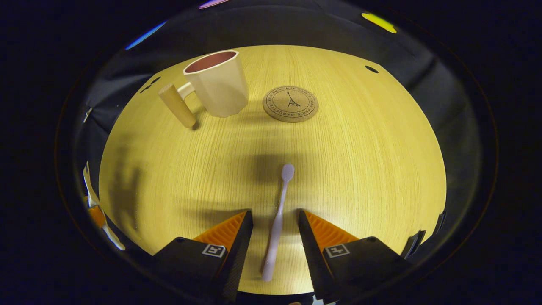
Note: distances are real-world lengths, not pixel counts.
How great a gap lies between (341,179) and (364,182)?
3.7 centimetres

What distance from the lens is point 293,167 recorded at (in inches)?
6.44

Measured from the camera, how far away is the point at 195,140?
0.190m

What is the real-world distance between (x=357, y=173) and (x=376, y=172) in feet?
0.119

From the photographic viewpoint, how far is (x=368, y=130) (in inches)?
7.04

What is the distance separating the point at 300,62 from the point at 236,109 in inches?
9.26

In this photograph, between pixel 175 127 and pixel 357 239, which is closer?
pixel 357 239

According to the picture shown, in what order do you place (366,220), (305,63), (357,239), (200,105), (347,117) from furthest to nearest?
1. (305,63)
2. (200,105)
3. (347,117)
4. (366,220)
5. (357,239)

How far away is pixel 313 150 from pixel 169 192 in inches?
9.02

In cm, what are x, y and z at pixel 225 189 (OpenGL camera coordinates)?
(-5.9, -4.7, -16.0)

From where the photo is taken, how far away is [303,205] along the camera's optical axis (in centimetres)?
14.8

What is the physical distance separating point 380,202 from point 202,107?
1.137 feet

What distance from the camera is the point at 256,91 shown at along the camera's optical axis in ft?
0.718

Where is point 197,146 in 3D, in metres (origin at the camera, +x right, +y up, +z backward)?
(-0.112, 0.016, -0.185)

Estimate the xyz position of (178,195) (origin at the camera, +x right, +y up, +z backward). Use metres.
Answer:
(-0.138, -0.067, -0.159)

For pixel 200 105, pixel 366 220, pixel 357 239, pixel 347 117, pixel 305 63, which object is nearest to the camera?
pixel 357 239

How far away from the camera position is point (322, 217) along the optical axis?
0.140 metres

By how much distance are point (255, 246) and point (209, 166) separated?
0.134 m

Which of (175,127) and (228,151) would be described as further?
(175,127)

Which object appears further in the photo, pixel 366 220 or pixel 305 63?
pixel 305 63

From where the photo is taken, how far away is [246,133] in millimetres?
187

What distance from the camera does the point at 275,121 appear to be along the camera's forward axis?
193 millimetres

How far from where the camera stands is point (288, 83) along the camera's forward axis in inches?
8.79
